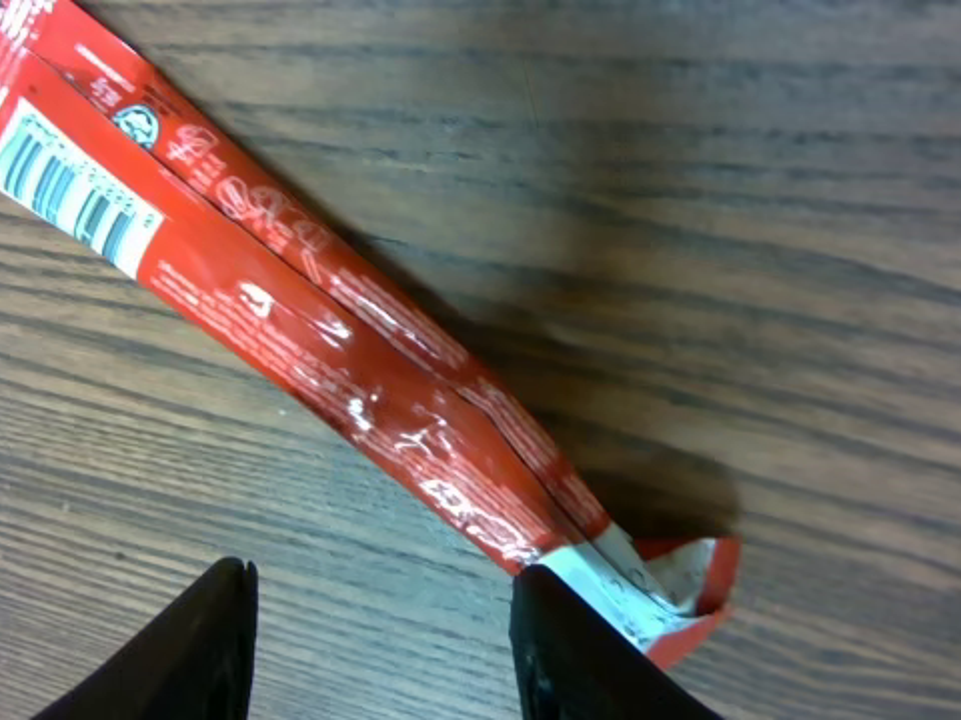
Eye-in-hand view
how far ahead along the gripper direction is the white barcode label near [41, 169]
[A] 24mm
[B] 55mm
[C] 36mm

C

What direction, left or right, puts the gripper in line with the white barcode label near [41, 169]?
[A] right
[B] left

B

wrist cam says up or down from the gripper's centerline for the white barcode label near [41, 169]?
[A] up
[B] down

A

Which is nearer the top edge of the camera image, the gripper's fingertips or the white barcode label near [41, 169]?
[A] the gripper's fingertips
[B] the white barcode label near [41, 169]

B

